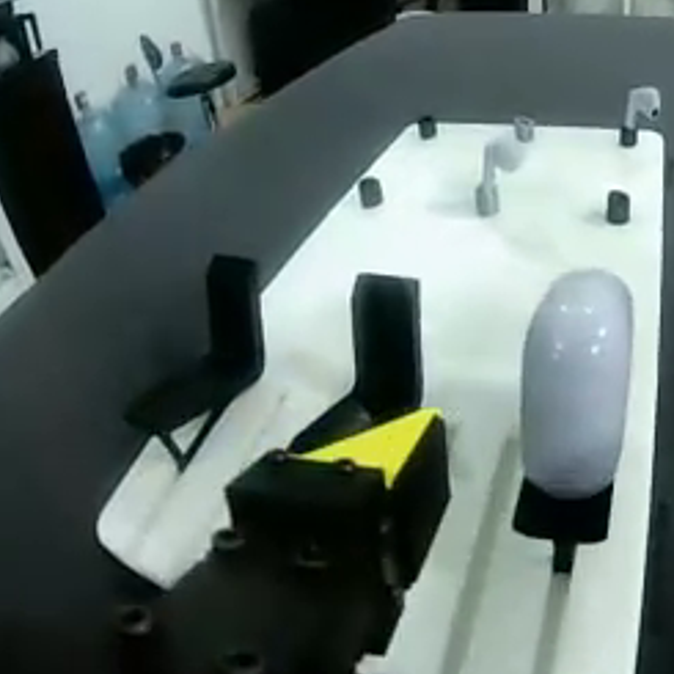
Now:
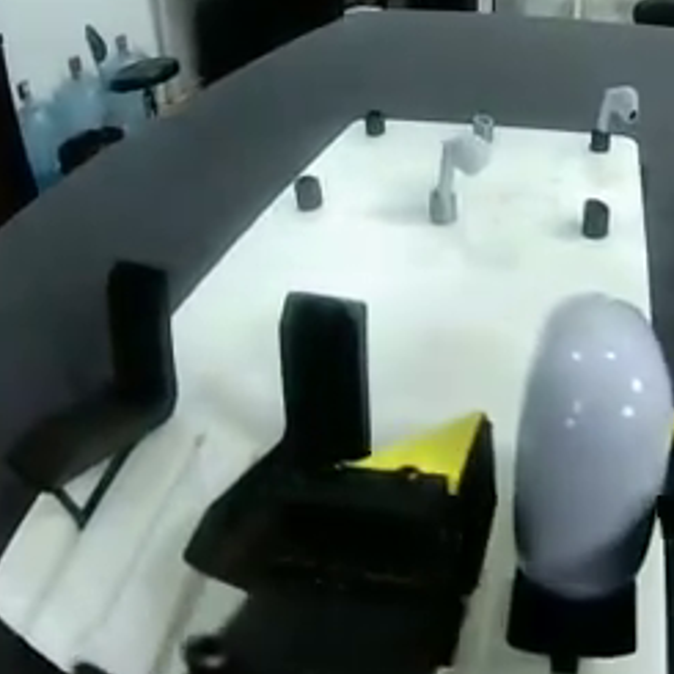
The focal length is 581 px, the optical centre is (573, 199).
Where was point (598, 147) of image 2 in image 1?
[627, 142]
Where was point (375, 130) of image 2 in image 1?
[428, 134]
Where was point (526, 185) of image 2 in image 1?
[560, 179]
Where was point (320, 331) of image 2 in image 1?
[384, 304]
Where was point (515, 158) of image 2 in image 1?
[552, 155]
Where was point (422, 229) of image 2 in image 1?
[470, 220]
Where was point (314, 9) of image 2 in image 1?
[368, 11]
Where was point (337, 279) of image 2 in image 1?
[397, 263]
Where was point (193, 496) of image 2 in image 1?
[276, 441]
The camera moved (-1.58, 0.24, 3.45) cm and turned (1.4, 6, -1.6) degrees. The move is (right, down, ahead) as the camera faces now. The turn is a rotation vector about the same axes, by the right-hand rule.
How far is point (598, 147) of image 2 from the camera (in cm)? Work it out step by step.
Match in image 1: (627, 142)
Lens distortion: small
Without the rotation = (627, 142) rotated by (-1.4, -6, 1.6) degrees = (567, 157)
Parallax in x = 567 − 598 = -31 px
Pixels from centre = 567 − 573 = -6 px
Depth = (focal length × move right − pixels from centre × move ahead) ÷ parallax = (581 × (-1.58) − (-6) × 3.45) ÷ (-31) = (-917.98 − (-20.7)) ÷ (-31) = -897.28 ÷ (-31) = 28.9 cm
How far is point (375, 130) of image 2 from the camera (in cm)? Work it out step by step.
Match in image 1: (428, 134)
Lens distortion: too large to triangulate
Depth by eye ≈ 29.6 cm
